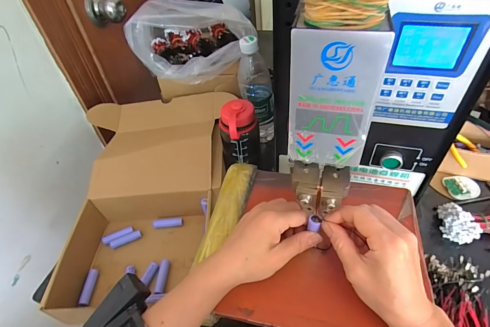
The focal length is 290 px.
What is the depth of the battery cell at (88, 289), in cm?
43.3
